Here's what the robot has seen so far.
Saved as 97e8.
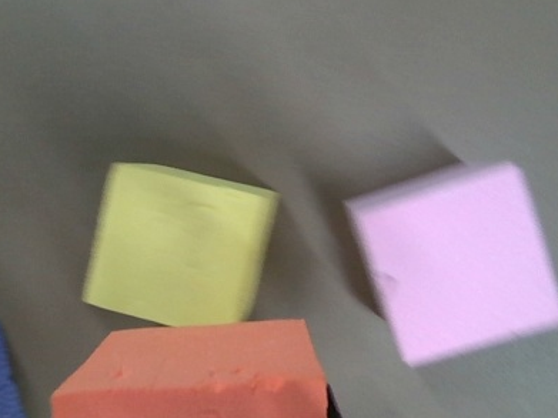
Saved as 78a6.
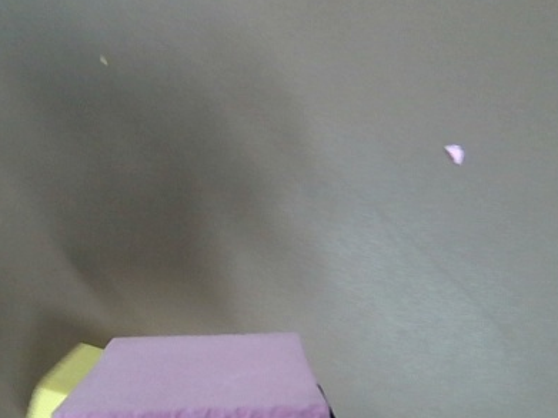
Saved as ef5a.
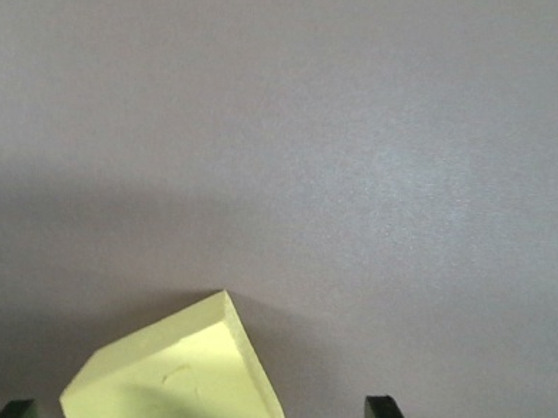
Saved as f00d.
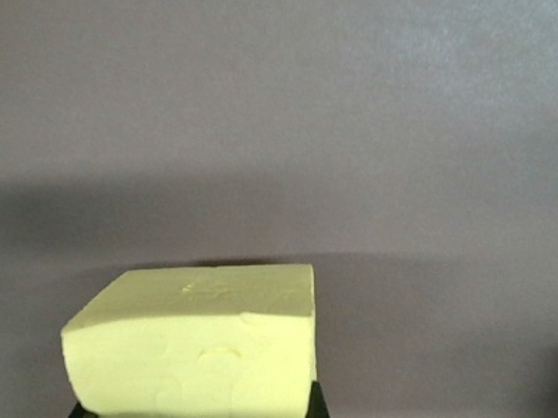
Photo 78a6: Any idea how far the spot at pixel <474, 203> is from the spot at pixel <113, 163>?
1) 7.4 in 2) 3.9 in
1
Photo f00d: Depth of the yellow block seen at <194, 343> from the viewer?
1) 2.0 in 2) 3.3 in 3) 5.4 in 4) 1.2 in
3
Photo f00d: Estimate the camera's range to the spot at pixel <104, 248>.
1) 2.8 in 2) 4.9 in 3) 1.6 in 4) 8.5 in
4
